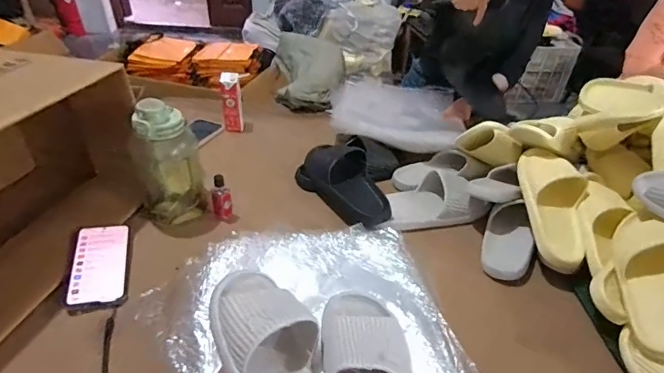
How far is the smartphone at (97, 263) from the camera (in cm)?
67.9
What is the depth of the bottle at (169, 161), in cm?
74.5
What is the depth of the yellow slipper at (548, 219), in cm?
80.2
